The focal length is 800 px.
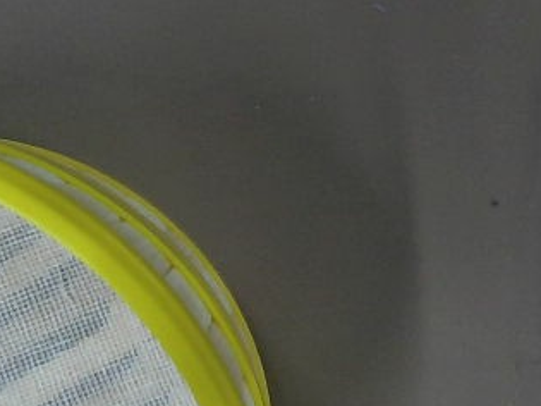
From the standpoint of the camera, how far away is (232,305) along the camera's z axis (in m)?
0.272

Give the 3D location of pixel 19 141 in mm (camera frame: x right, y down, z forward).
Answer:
(-89, -22, 283)

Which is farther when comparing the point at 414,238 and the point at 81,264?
the point at 414,238

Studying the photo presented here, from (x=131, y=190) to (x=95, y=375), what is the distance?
0.323 ft

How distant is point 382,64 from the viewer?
28.8cm

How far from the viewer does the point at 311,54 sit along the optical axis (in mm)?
287

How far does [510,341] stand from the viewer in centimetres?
29.3

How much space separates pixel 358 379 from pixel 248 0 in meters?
0.141

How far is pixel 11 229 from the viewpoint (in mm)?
199

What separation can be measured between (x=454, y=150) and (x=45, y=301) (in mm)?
158

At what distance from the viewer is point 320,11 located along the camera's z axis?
11.31 inches

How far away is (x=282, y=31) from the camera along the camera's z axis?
0.942 ft

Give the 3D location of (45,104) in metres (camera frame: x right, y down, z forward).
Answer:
(-0.080, -0.035, 0.285)

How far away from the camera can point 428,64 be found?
289mm

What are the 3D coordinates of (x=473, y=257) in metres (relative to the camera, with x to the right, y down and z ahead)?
(0.073, 0.020, 0.291)

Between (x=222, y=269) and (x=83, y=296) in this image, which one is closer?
(x=83, y=296)

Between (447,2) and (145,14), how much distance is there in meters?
0.105

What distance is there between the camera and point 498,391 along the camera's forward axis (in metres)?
0.293

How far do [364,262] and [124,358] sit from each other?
11.6 cm

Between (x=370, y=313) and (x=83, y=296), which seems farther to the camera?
(x=370, y=313)
